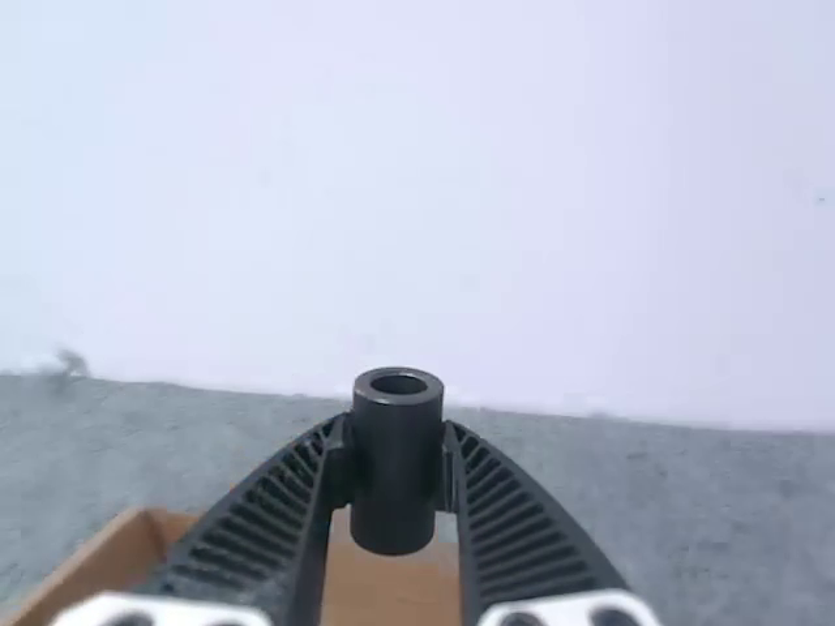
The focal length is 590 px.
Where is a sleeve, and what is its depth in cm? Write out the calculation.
Location: (398, 470)
Endpoints: (356, 461), (441, 461)
Apparent span = 441 - 356 = 85 px
True span ≈ 1.6 cm
Depth = focal length * true span / apparent span = 590 * 1.6 / 85 = 11.1 cm
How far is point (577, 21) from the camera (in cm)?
26.9
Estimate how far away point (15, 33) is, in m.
0.334
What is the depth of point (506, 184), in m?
0.304
